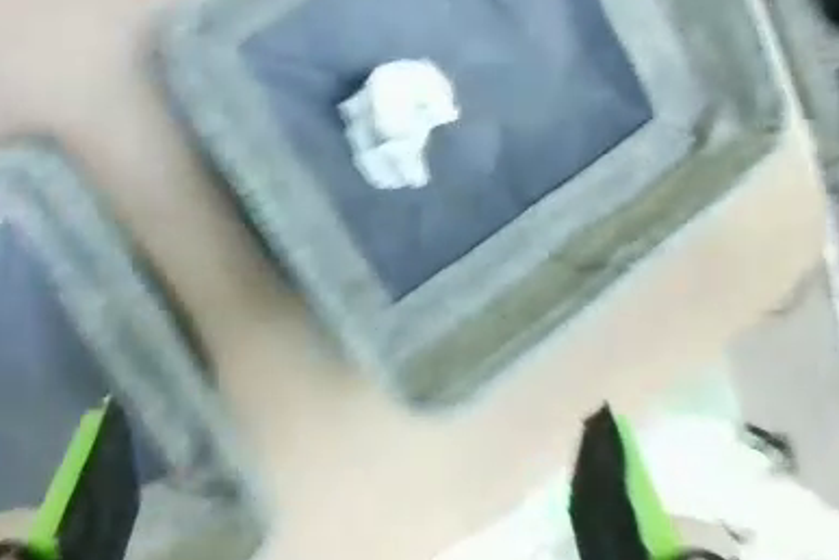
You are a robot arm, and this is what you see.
Can you estimate how wide the paper ball actually is? Round it.
about 6 cm
What distance is the paper ball from the camera at? Round it.
about 35 cm
